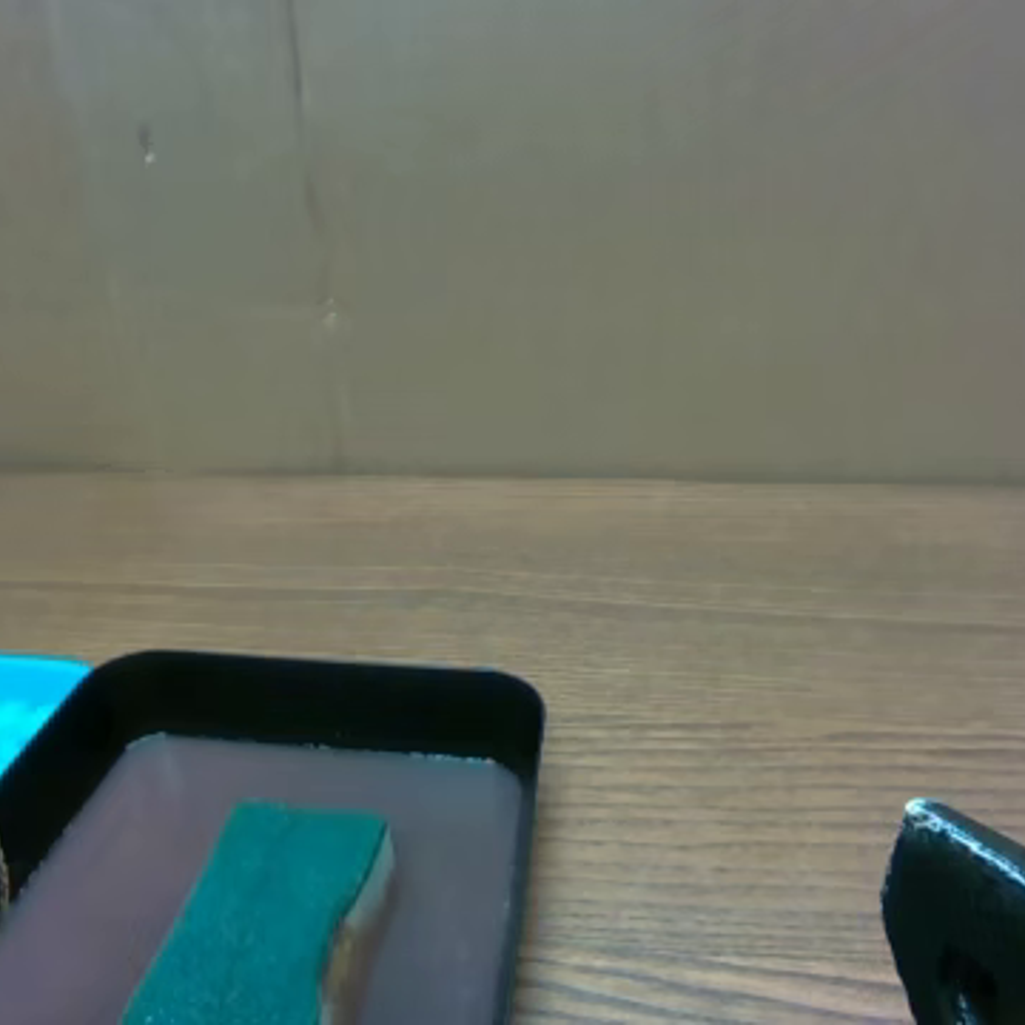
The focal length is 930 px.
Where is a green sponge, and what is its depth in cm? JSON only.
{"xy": [260, 955], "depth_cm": 25.9}
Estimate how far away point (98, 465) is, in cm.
69.2
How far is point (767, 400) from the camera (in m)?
0.590
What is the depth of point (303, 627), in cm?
47.8
